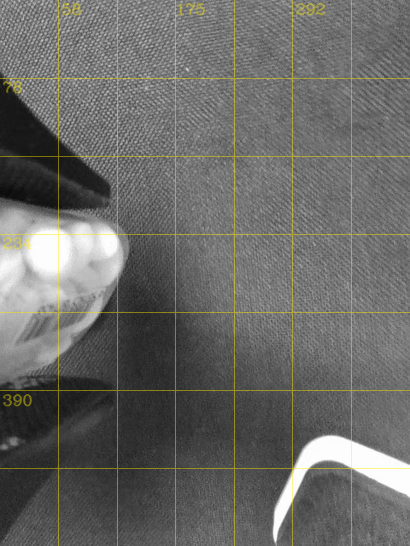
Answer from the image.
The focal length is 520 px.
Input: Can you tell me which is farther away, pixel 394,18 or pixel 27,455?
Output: Pixel 394,18
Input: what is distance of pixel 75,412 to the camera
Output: 0.100 m
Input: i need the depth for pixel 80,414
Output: 0.102 m
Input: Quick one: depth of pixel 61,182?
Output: 0.097 m
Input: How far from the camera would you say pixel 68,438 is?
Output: 0.098 m
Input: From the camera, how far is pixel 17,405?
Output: 0.102 m
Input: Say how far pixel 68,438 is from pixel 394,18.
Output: 0.189 m
